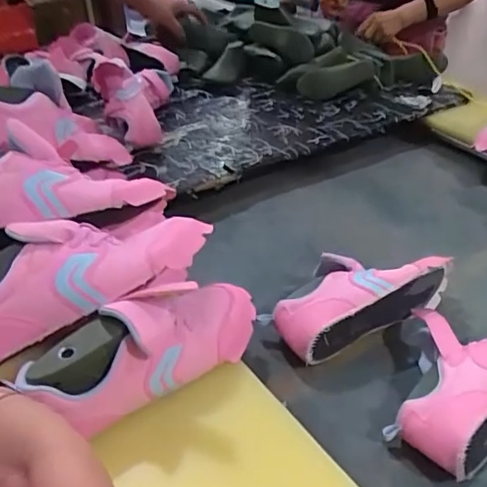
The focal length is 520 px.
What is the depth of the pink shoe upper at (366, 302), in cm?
69.7
